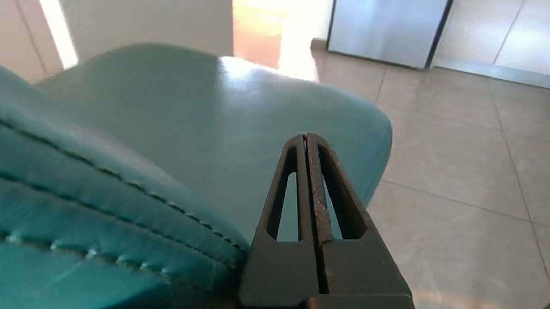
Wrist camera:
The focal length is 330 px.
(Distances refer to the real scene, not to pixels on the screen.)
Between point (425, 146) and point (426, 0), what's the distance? ~36 in
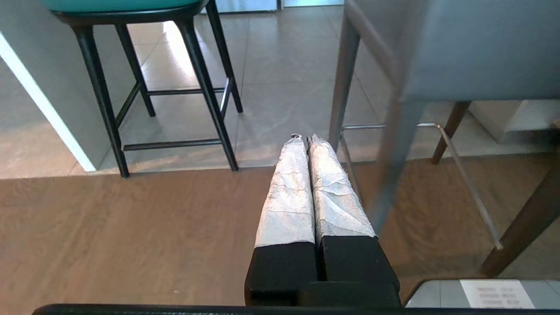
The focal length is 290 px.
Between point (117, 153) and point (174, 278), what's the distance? ~19 in
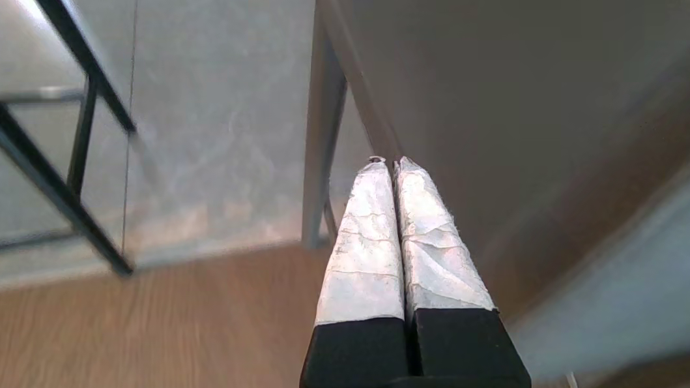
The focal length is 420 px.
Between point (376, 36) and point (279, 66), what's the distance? ~36 in
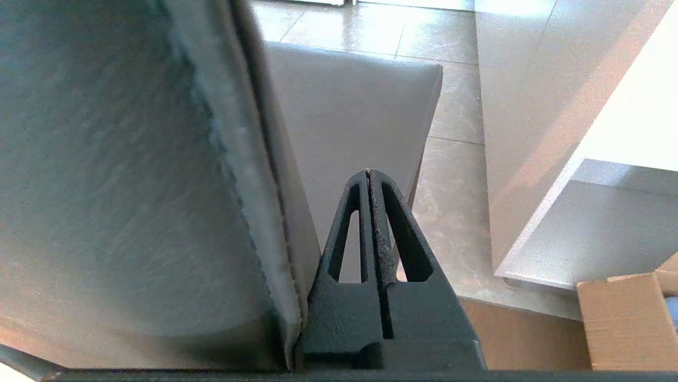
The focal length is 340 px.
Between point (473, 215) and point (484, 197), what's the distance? ~3 in
